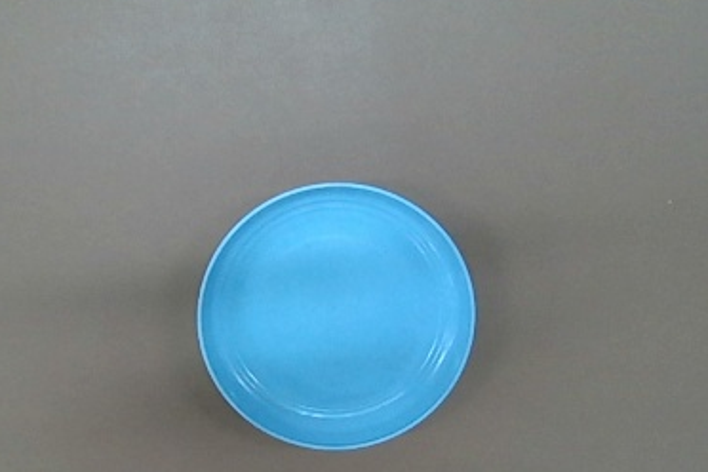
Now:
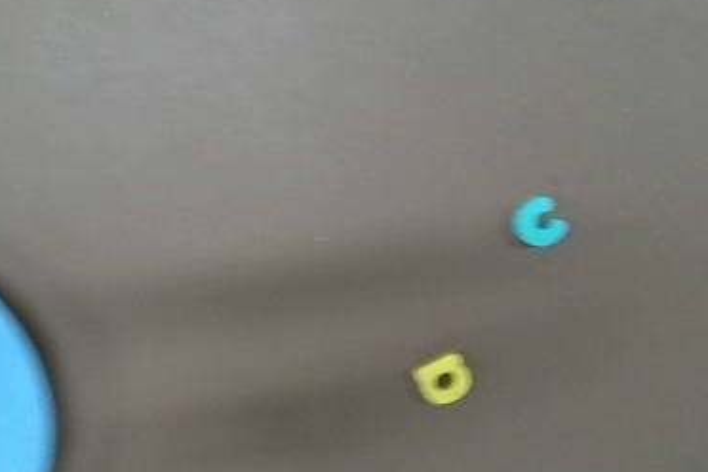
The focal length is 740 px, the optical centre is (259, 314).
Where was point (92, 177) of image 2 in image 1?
[512, 151]
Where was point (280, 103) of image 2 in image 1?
[655, 101]
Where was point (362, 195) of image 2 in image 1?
[705, 169]
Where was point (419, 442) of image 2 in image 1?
out of view
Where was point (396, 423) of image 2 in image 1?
[707, 339]
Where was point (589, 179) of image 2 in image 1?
out of view
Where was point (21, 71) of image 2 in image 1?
[474, 73]
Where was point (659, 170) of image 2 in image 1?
out of view
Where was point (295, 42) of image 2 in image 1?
[672, 58]
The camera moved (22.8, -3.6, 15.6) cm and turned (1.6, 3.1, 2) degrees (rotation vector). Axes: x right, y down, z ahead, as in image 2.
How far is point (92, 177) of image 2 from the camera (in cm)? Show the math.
Same point in image 1: (512, 151)
Lens distortion: small
With the camera's turn undone = (512, 151) rotated by (-1.6, -3.1, -2) degrees = (461, 167)
Disparity in x = 461 - 92 = 369 px
Pixels from centre = 461 - 259 = 202 px
Depth = (focal length * move right - pixels from centre * move ahead) / disparity = (740 * 22.8 - 202 * 15.6) / 369 = (16872 - 3151.2) / 369 = 13720.8 / 369 = 37.2 cm
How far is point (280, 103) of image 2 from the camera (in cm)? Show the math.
Same point in image 1: (655, 101)
Lens distortion: small
With the camera's turn undone = (655, 101) rotated by (-1.6, -3.1, -2) degrees = (595, 116)
Disparity in x = 595 - 280 = 315 px
Pixels from centre = 595 - 259 = 336 px
Depth = (focal length * move right - pixels from centre * move ahead) / disparity = (740 * 22.8 - 336 * 15.6) / 315 = (16872 - 5241.6) / 315 = 11630.4 / 315 = 36.9 cm
